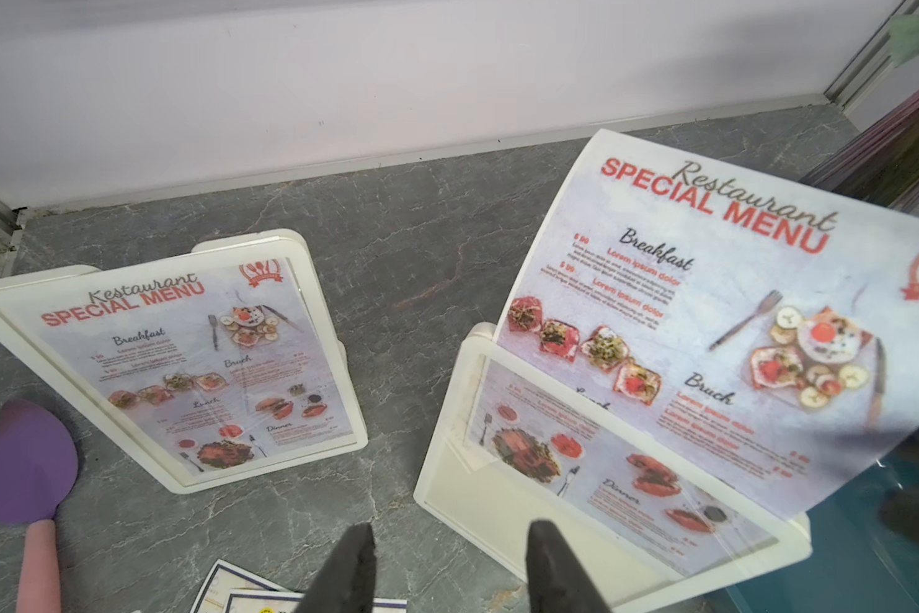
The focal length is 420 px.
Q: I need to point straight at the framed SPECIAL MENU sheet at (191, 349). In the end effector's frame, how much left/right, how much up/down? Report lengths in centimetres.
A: 15.5 left, then 4.8 down
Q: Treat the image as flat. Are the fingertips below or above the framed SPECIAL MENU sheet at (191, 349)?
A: below
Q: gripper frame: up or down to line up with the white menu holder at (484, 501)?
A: down
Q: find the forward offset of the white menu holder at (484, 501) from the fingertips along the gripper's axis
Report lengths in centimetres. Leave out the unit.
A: 14.6
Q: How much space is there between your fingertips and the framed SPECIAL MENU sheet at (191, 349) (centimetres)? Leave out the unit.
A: 22.6
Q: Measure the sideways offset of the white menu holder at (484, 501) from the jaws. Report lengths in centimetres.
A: 3.0 right
